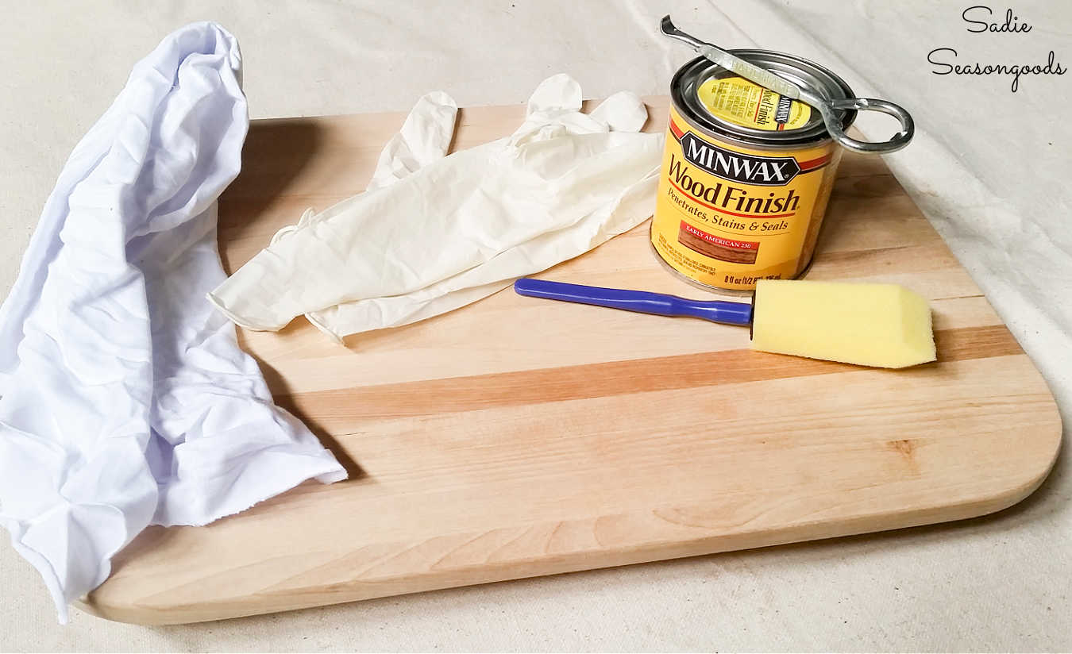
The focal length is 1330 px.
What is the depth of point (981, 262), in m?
0.664
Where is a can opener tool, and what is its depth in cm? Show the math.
Pixel: (805, 94)
Edge pixels: (659, 28), (906, 141)
Apparent span = sqrt((906 - 659)^2 + (141 - 28)^2) = 272 px
Real span ≈ 10.8 cm
Depth = focal length * real span / apparent span = 1330 * 10.8 / 272 = 52.8 cm
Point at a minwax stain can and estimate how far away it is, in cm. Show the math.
Pixel: (745, 174)
Edge pixels: (717, 287), (773, 54)
Apparent span = sqrt((773 - 717)^2 + (287 - 54)^2) = 240 px
Real span ≈ 9.7 cm
Depth = focal length * real span / apparent span = 1330 * 9.7 / 240 = 53.8 cm
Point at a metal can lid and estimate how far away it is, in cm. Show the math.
Pixel: (757, 103)
Edge pixels: (671, 94), (854, 112)
Apparent span = sqrt((854 - 671)^2 + (112 - 94)^2) = 184 px
Real span ≈ 7.4 cm
Depth = focal length * real span / apparent span = 1330 * 7.4 / 184 = 53.5 cm
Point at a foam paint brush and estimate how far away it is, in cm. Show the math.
Pixel: (790, 317)
Edge pixels: (514, 289), (931, 333)
Apparent span = sqrt((931 - 514)^2 + (333 - 289)^2) = 419 px
Real span ≈ 16.7 cm
Depth = focal length * real span / apparent span = 1330 * 16.7 / 419 = 53.0 cm
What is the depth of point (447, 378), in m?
0.536
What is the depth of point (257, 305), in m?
0.548
